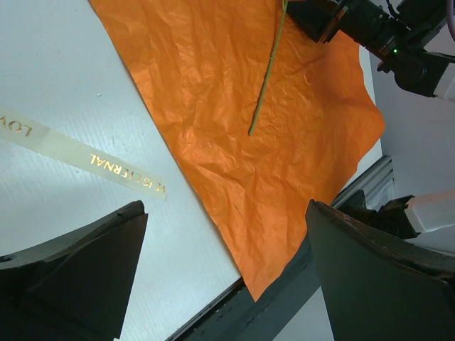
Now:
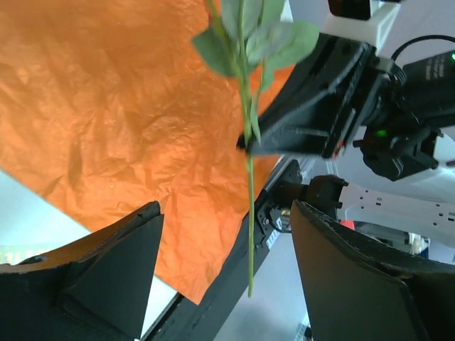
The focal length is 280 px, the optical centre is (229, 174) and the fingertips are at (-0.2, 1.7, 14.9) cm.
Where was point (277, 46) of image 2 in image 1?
out of view
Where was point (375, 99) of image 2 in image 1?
out of view
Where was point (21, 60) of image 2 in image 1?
[177, 24]
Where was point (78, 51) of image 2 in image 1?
[212, 31]
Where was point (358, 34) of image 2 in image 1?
out of view
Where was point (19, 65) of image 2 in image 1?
[174, 27]
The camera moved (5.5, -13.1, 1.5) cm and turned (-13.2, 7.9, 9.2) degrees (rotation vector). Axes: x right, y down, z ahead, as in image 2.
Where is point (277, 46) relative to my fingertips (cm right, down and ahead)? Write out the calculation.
Same point in image 1: out of view, so can't triangulate
Depth by eye ≈ 17.0 cm
Right of the camera ≈ 3.0 cm
Down from the camera ≈ -7.9 cm
Offset = (right, down, depth) - fingertips = (3.0, -7.9, 17.0) - (-0.2, 1.7, 14.9) = (3.2, -9.6, 2.1) cm
Would the fingertips close on that exact spot? no
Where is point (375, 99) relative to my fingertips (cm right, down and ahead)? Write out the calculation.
Same point in image 1: out of view, so can't triangulate
Depth by eye ≈ 26.6 cm
Right of the camera ≈ 14.0 cm
Down from the camera ≈ -7.3 cm
Offset = (right, down, depth) - fingertips = (14.0, -7.3, 26.6) - (-0.2, 1.7, 14.9) = (14.2, -9.0, 11.7) cm
Would the fingertips close on that exact spot? no
